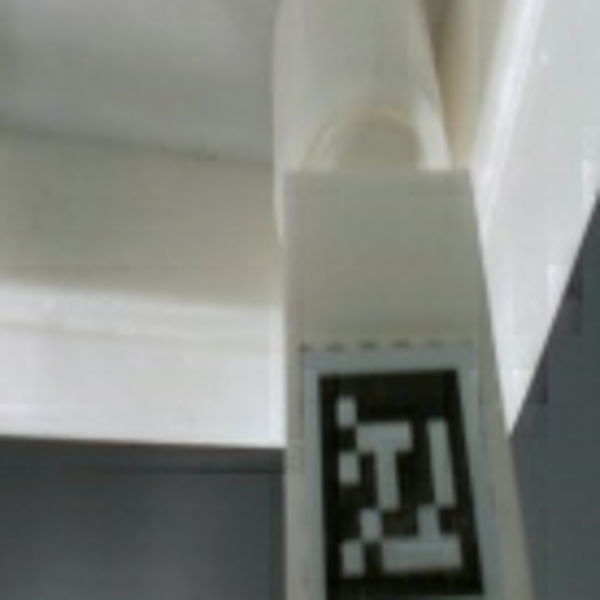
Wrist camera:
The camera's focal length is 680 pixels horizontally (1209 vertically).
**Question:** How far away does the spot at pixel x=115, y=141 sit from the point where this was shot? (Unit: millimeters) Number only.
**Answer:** 154

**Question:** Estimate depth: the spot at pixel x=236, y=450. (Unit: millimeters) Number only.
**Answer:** 209

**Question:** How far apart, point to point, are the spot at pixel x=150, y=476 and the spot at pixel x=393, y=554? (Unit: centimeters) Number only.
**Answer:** 14.0

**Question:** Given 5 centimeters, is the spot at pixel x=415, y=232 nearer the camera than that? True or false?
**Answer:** False

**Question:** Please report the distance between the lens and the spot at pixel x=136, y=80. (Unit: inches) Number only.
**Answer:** 5.8

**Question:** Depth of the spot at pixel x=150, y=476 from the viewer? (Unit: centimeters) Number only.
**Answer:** 21.2

